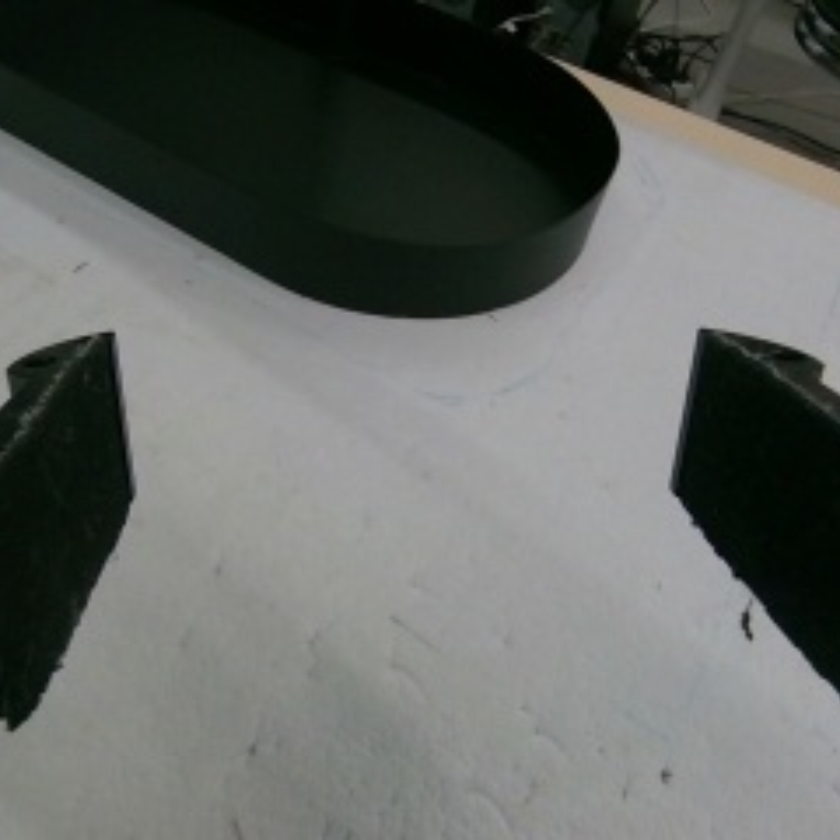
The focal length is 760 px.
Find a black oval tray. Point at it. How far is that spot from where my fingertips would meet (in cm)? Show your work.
Where the fingertips would meet: pixel (401, 478), depth ≈ 11.2 cm
Black oval tray: pixel (341, 131), depth ≈ 30.4 cm
Forward = object depth - fingertip depth = 30.4 - 11.2 = 19.2 cm
Right of the fingertips ≈ -0.9 cm
Down from the fingertips ≈ -12.5 cm
Straight-line distance = sqrt(forward^2 + right^2 + down^2) = sqrt(19.2^2 + (-0.9)^2 + (-12.5)^2) = 22.9 cm
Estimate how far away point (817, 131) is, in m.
1.654
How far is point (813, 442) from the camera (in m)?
0.086
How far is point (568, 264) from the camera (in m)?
0.255
